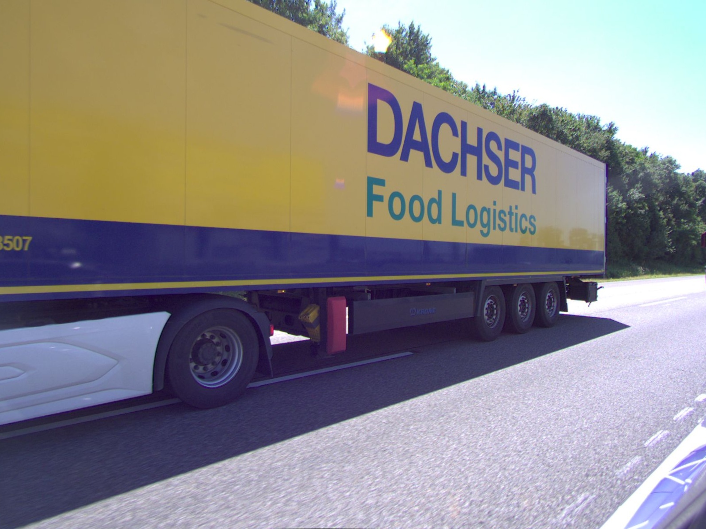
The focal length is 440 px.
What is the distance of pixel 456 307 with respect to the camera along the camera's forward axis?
717cm

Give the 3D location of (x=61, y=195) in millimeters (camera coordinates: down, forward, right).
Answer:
(-515, 3268, -2265)

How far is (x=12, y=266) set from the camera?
3123 mm

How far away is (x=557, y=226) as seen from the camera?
32.1 feet

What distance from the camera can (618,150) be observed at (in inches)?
1974

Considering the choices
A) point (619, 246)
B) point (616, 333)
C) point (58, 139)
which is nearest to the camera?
point (58, 139)

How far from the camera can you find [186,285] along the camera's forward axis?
395cm

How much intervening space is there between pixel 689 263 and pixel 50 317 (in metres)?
79.4

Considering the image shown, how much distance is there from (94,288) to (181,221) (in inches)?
38.6

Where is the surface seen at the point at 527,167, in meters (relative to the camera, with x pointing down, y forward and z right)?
(-1.83, 8.78, 3.40)

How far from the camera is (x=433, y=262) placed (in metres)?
6.64

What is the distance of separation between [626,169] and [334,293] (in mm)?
55680

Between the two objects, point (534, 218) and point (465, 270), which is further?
point (534, 218)

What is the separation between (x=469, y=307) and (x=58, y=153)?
6048 millimetres

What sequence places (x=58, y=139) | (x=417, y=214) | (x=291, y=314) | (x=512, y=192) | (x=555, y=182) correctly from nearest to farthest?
(x=58, y=139)
(x=417, y=214)
(x=291, y=314)
(x=512, y=192)
(x=555, y=182)

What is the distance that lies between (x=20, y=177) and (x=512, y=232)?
24.8 feet

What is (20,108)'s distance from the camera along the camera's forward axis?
326 cm

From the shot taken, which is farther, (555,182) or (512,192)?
(555,182)

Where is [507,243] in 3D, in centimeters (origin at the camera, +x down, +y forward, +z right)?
(-37, 824, 283)

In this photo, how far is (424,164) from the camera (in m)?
6.49

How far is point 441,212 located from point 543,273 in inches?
149

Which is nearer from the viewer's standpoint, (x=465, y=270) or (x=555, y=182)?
(x=465, y=270)

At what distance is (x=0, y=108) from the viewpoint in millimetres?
3017
